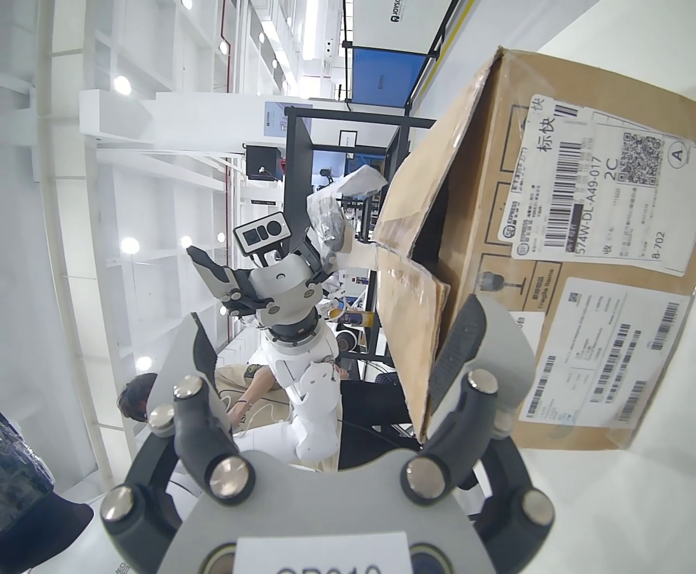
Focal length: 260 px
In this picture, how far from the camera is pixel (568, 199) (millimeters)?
135 mm
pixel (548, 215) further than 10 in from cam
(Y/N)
N
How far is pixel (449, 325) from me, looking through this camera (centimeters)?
15.3 cm
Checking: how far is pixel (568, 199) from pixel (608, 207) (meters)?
0.025 m
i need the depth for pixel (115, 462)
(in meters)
3.339 m
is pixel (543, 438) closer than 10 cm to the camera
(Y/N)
N
